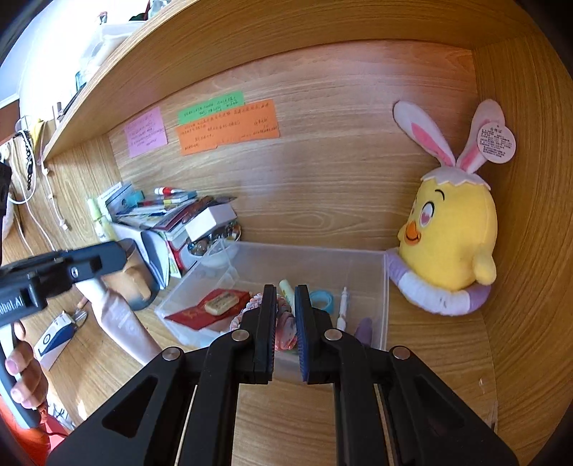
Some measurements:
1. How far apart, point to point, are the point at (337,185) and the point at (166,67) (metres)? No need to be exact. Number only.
0.30
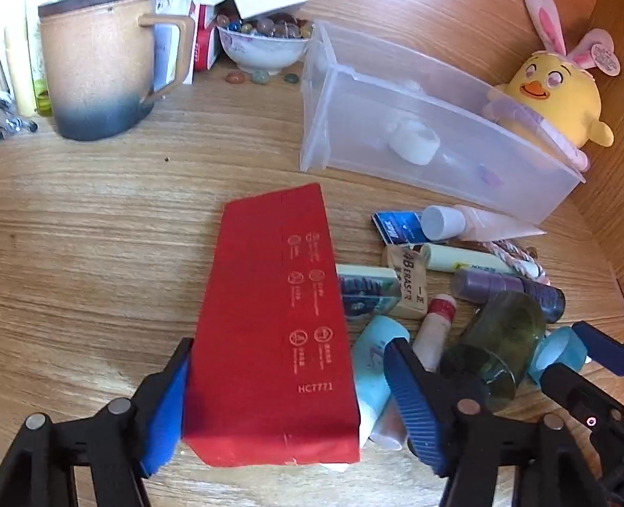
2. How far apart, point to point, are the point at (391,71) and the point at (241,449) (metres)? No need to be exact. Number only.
0.35
